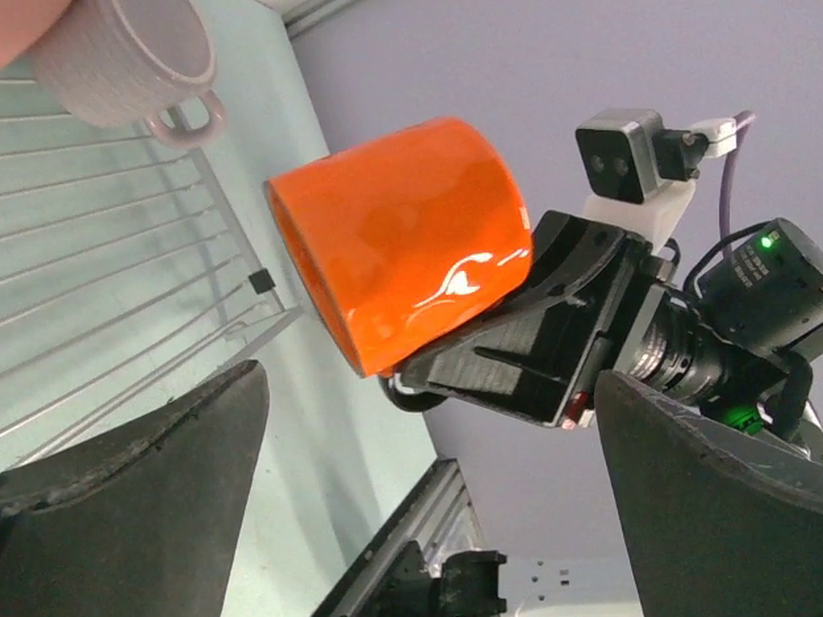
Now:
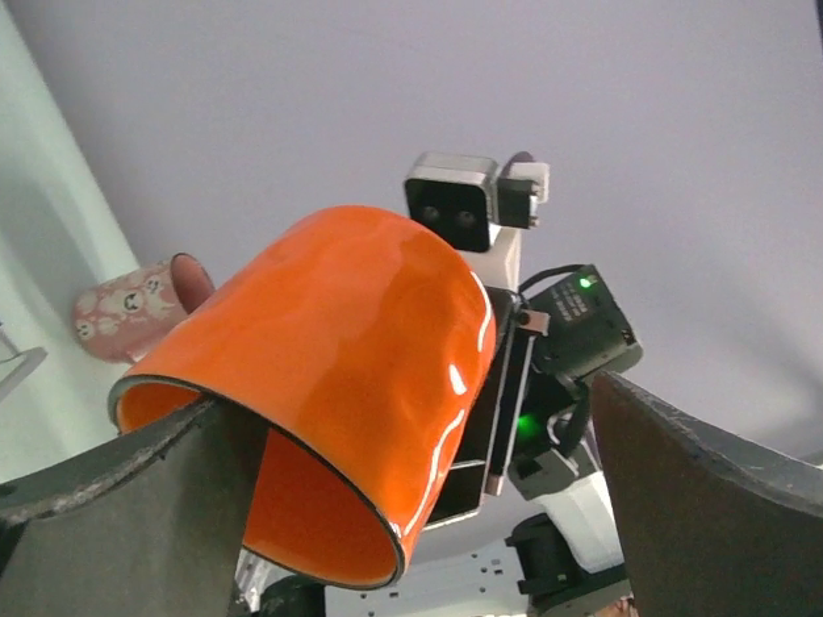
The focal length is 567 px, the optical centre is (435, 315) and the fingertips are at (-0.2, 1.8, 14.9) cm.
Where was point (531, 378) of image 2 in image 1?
[727, 350]
